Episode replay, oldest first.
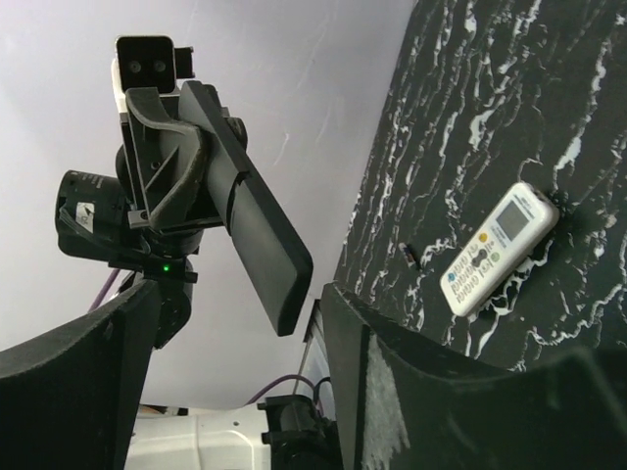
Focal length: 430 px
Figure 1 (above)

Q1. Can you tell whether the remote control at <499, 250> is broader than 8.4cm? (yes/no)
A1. No

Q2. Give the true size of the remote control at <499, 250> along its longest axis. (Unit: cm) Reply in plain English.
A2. The overall length of the remote control at <499, 250> works out to 13.2cm.

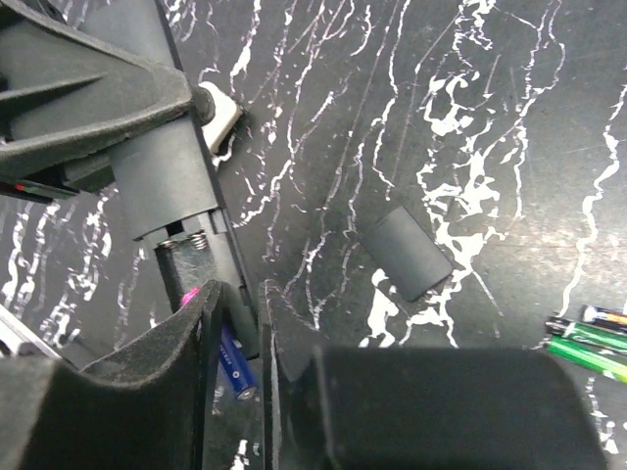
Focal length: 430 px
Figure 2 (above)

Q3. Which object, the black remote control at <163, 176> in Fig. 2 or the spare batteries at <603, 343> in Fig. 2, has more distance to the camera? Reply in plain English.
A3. Of the black remote control at <163, 176> in Fig. 2 and the spare batteries at <603, 343> in Fig. 2, the one with the larger depth is the spare batteries.

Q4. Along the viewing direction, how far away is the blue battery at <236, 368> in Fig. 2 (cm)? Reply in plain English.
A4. In camera coordinates, the blue battery at <236, 368> in Fig. 2 has a depth of 13.9cm.

